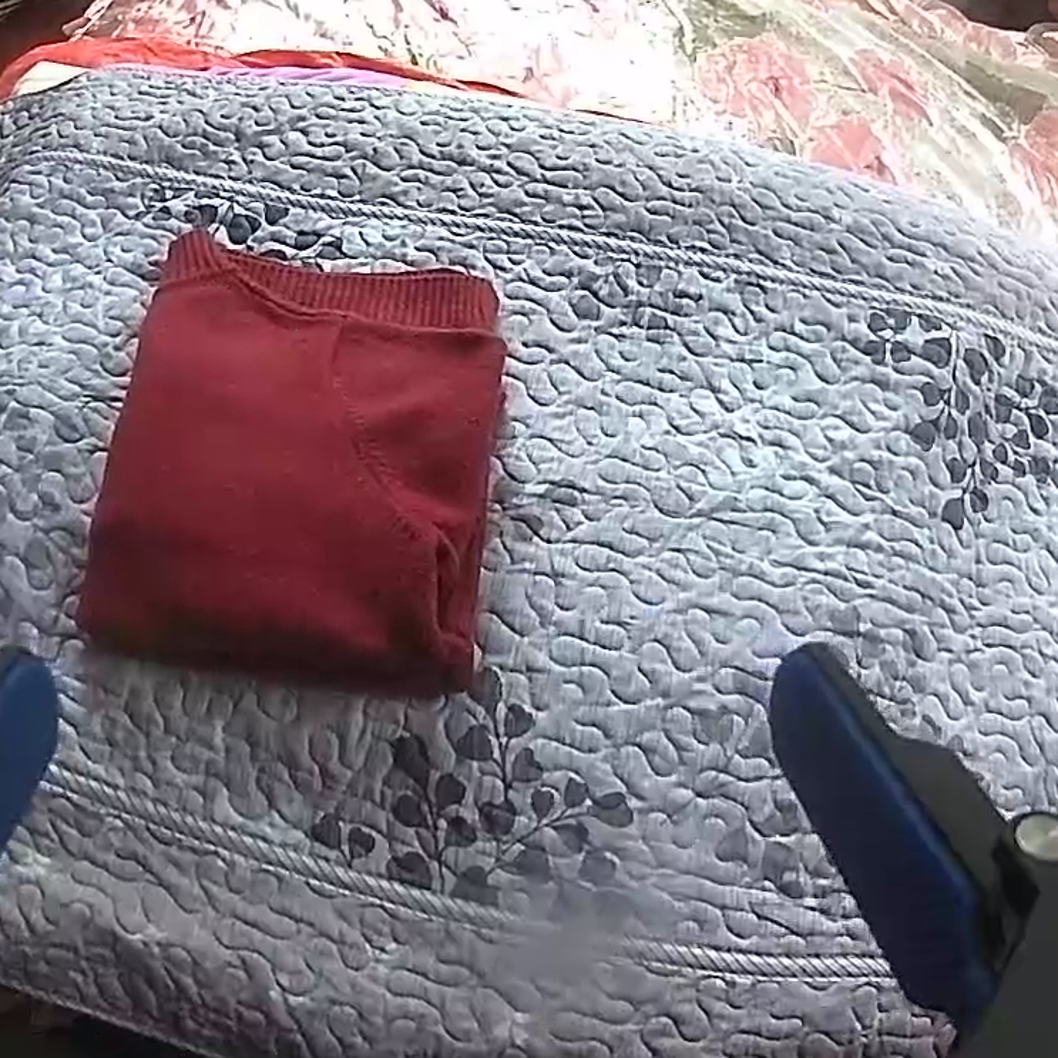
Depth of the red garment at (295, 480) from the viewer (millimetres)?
Approx. 560 mm
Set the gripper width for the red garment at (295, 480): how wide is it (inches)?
Approx. 9.9 in
